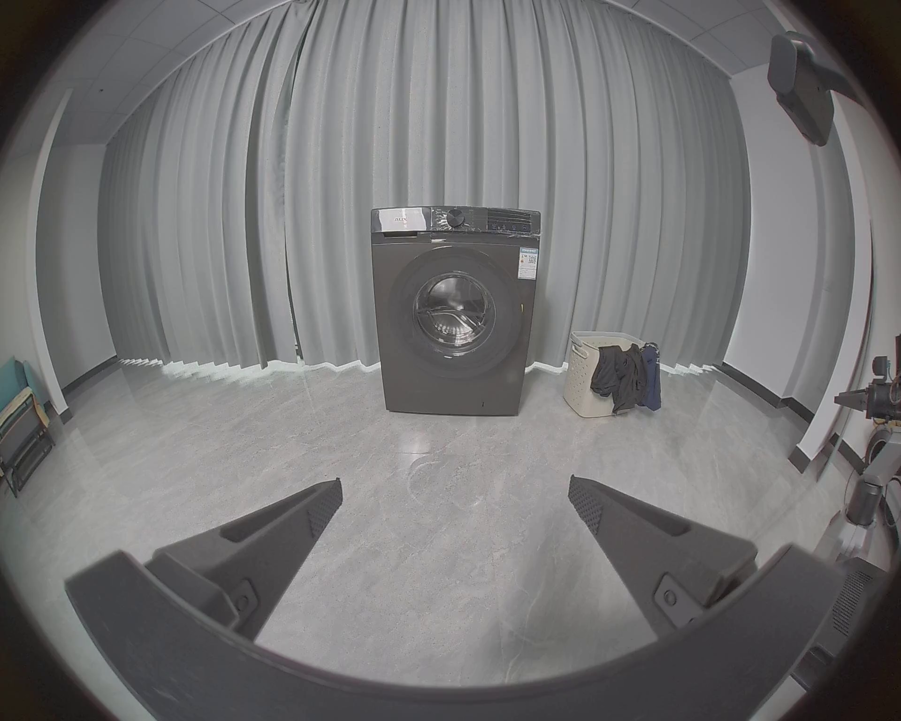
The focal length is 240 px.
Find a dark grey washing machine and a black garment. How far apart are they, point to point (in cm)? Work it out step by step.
Dark grey washing machine: at (452, 271), depth ≈ 81.1 cm
Black garment: at (621, 374), depth ≈ 87.5 cm
Offset in the image plane ≈ 78.3 cm
Depth offset = 87.5 − 81.1 = 6.4 cm
Distance = √(offset in the image plane² + depth offset²) = √(78.3² + 6.4²) = 78.6 cm
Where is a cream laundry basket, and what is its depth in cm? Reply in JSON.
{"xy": [580, 396], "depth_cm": 102.9}
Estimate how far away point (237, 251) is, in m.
1.044
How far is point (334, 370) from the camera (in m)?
1.461
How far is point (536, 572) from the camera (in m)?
0.458
